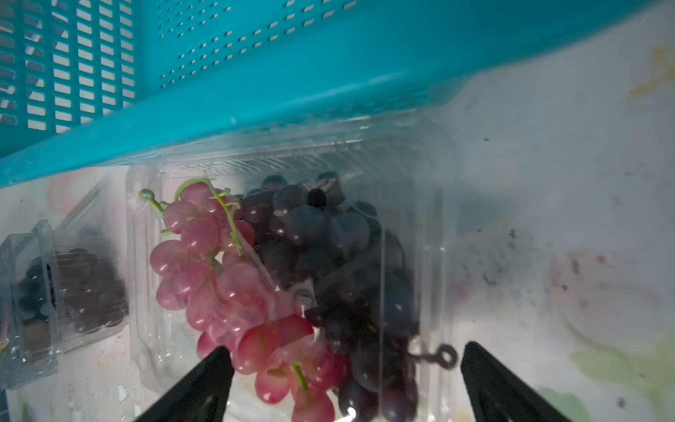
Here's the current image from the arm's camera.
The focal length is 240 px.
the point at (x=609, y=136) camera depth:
11 centimeters.
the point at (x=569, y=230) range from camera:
11 centimeters.
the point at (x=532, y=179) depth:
12 centimeters.
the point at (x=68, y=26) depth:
19 centimeters.
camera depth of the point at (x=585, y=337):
11 centimeters.
